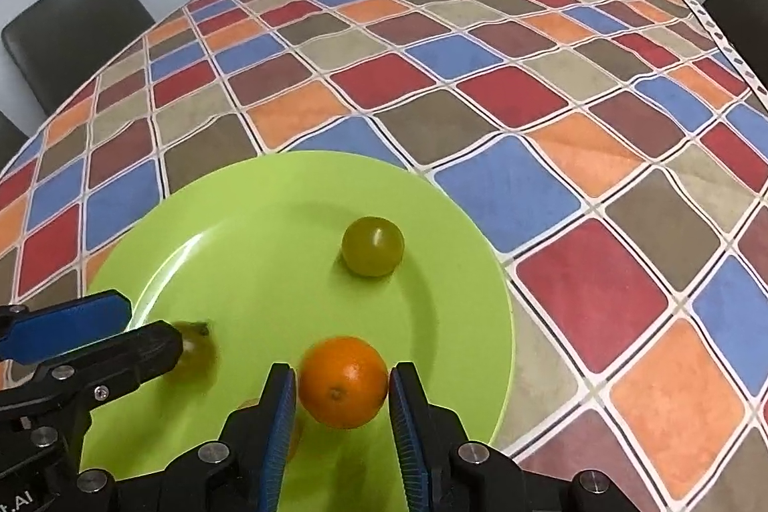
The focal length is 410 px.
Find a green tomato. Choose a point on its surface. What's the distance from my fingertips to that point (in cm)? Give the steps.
Where the fingertips would meet: pixel (345, 377), depth ~ 12.9 cm
Green tomato: pixel (370, 247), depth ~ 18.4 cm
Forward = object depth - fingertip depth = 18.4 - 12.9 = 5.5 cm
Right of the fingertips ~ 1.2 cm
Down from the fingertips ~ -4.3 cm
Distance = sqrt(forward**2 + right**2 + down**2) = sqrt(5.5**2 + 1.2**2 + (-4.3)**2) = 7.1 cm
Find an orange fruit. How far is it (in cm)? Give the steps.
Position in the image: (341, 375)
Opposite edges: (343, 336), (343, 428)
Size in pixels = 428 - 336 = 92 px
Physical size ~ 2.8 cm
Depth = focal length * physical size / size in pixels = 410 * 2.8 / 92 = 12.5 cm
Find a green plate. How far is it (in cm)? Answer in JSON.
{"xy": [241, 251], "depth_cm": 22.1}
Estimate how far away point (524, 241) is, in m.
0.20
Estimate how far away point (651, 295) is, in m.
0.17
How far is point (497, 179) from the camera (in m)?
0.23
